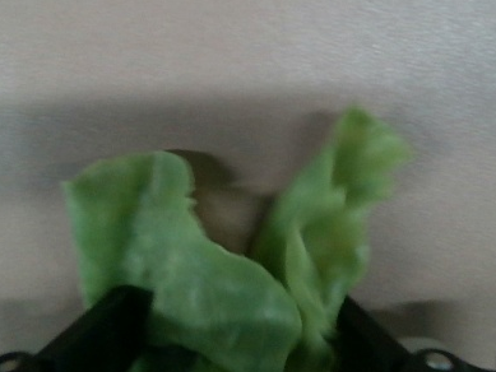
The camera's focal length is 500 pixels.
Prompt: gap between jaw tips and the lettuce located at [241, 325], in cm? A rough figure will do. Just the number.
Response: 5

